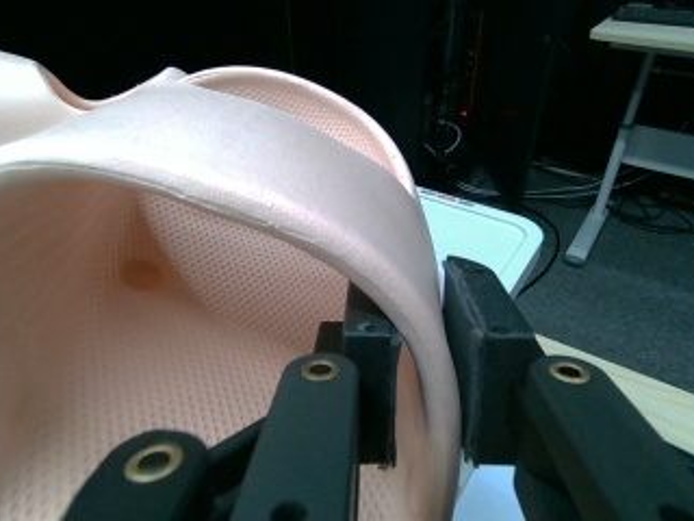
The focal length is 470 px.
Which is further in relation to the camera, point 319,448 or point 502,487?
point 502,487

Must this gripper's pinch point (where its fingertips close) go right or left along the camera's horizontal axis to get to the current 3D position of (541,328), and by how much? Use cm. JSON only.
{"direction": "right", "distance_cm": 57.0}

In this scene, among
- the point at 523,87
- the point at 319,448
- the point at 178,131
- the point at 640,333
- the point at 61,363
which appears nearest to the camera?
the point at 319,448

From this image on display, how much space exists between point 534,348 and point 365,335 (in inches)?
1.05

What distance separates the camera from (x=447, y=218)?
28.3 centimetres

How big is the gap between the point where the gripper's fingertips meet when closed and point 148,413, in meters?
0.08

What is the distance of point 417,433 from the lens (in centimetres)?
8.9

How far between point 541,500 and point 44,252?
12.2 cm

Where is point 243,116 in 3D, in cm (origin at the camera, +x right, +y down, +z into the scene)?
(-2.0, -2.8, 9.2)

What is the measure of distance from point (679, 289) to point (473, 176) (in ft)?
3.09

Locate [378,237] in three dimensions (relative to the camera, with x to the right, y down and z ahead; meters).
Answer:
(0.006, -0.004, 0.081)

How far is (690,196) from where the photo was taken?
1900 millimetres

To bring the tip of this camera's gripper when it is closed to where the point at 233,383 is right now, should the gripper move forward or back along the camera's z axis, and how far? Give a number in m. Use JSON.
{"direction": "forward", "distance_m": 0.039}

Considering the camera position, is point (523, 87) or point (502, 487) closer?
point (502, 487)

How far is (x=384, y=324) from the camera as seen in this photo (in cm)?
7.8

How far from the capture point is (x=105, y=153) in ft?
0.24

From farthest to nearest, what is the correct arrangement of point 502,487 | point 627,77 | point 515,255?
point 627,77 > point 502,487 > point 515,255

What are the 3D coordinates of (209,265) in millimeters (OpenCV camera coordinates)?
(-50, 2, 175)

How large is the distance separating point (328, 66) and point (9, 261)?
1.54 meters

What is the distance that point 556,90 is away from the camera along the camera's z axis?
1.96m

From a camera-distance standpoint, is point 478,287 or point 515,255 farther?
point 515,255

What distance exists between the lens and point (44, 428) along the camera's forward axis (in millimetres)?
120

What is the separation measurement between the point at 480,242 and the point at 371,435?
0.20 m

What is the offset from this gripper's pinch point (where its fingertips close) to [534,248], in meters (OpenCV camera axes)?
(0.089, -0.013, 0.142)

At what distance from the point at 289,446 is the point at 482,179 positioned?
7.145 feet

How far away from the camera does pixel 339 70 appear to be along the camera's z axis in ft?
5.10

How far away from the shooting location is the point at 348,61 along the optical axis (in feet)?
5.04
